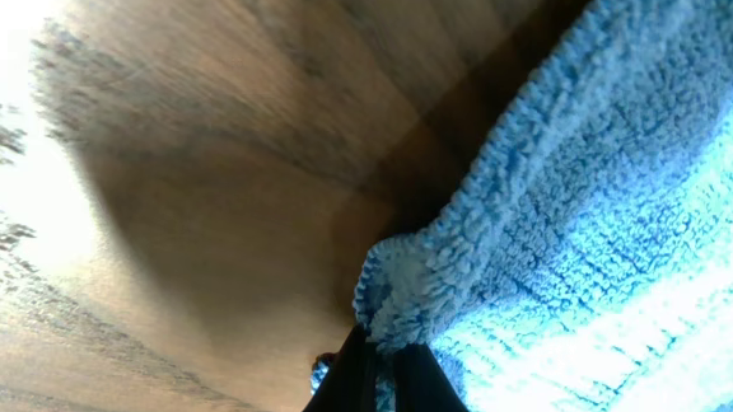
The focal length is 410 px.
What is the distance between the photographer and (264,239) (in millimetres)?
74

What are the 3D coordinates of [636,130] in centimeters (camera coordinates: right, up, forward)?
(5.4, 1.5, 8.1)

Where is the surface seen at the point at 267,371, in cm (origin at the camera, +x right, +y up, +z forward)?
(-2.3, -3.8, 9.6)

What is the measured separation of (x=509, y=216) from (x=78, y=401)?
93 mm

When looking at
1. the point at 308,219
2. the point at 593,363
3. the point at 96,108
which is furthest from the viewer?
the point at 593,363

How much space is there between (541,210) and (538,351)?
0.182ft

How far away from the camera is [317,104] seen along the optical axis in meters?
0.063

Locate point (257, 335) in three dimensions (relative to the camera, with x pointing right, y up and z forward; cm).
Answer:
(-2.3, -2.7, 8.8)

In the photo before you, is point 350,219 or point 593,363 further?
point 593,363

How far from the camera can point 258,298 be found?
0.269 feet

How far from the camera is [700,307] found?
0.445 ft

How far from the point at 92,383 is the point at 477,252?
7.9cm

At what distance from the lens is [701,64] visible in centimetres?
7.6

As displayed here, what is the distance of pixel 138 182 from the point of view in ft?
0.202

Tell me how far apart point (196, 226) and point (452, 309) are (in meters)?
0.054

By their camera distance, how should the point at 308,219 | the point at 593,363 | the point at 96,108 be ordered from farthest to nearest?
the point at 593,363
the point at 308,219
the point at 96,108

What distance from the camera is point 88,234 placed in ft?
0.209

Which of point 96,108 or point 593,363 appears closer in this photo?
point 96,108

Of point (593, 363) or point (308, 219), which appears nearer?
point (308, 219)

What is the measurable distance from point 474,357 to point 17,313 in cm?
9.8

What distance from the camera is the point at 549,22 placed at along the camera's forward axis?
0.065 metres

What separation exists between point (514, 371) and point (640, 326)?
45mm

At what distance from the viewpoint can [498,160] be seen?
0.239ft
